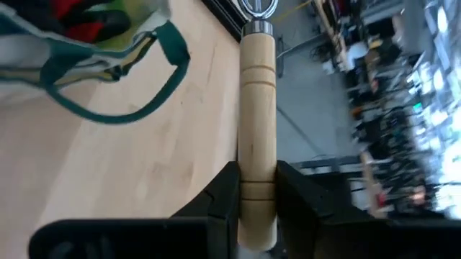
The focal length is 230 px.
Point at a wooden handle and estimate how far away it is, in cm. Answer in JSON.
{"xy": [256, 125], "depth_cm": 9.8}
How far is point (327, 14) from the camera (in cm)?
228.9
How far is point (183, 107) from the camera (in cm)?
41.4
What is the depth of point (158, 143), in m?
0.358
